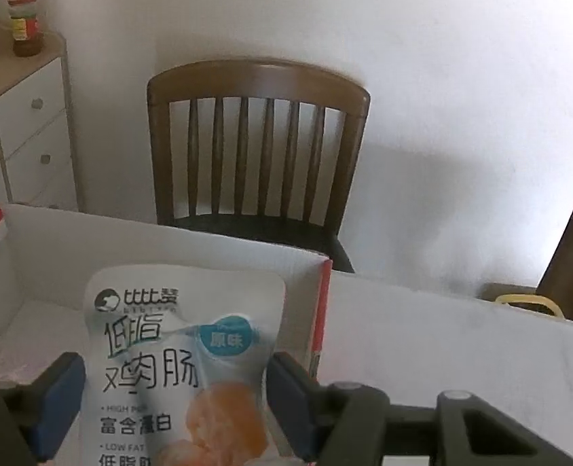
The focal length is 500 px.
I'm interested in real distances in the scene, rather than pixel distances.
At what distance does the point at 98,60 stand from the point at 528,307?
128.0 centimetres

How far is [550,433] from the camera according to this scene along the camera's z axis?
1.285 feet

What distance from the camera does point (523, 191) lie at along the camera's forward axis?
1151mm

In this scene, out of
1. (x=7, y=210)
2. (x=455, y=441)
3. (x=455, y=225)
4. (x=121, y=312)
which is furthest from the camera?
(x=455, y=225)

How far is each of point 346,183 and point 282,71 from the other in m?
0.279

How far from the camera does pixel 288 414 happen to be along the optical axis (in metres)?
0.111

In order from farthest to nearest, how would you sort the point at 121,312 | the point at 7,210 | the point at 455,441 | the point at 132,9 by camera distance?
the point at 132,9, the point at 7,210, the point at 121,312, the point at 455,441

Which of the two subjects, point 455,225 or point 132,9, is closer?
point 132,9

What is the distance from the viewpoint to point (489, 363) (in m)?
0.451

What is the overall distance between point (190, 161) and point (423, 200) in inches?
21.99

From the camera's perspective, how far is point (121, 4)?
0.970m

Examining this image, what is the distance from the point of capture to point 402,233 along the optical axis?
1.249m

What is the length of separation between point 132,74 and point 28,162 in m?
0.308

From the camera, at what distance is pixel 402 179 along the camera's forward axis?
1166 mm

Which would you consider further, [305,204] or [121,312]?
[305,204]

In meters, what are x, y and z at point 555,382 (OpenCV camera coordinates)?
(0.275, 0.142, 0.439)

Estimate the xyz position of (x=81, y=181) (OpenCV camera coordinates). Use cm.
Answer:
(-53.1, -13.9, 123.9)

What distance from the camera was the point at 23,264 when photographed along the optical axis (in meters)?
0.406

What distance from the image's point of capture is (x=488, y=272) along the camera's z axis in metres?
1.294

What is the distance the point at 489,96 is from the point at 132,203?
91.5cm

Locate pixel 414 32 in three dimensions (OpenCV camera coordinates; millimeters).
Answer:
(279, -405, 969)

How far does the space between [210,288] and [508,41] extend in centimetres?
103.5

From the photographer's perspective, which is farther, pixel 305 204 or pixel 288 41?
pixel 305 204
